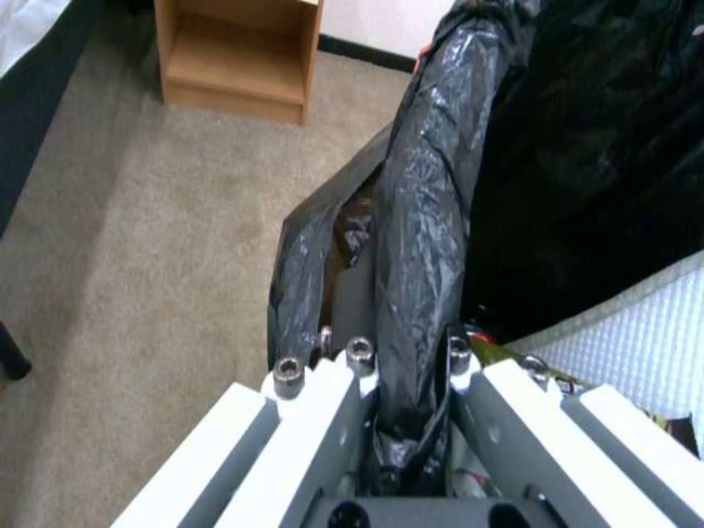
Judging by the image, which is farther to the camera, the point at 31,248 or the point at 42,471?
the point at 31,248

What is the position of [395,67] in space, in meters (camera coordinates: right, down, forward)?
(0.179, -0.578, 1.438)

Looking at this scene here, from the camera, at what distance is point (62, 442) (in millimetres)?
537

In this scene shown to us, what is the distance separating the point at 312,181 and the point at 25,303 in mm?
622

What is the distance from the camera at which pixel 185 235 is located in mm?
777

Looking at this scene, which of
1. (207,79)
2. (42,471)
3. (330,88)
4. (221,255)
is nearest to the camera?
(42,471)

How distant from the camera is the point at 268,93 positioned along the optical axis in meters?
1.012

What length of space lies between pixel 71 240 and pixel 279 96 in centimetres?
57.5

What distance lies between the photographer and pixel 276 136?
3.384 ft

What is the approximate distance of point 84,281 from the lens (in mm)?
662

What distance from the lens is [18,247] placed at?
652 millimetres

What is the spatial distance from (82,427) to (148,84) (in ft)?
2.304

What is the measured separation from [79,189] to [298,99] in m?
0.564

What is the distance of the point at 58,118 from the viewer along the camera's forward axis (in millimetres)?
814

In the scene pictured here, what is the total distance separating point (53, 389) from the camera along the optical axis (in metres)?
0.566

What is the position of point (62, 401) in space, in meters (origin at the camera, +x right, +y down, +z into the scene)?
(-0.455, 0.169, 0.562)

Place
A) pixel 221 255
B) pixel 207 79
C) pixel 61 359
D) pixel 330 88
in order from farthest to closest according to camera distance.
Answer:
pixel 330 88 → pixel 207 79 → pixel 221 255 → pixel 61 359

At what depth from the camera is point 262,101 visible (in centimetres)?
102.5

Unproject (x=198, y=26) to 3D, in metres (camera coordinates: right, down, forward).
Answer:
(-0.450, -0.515, 1.055)

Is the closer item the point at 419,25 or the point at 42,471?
the point at 42,471

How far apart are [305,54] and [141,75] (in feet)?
1.483

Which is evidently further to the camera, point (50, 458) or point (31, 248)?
point (31, 248)

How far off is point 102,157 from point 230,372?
0.493 m
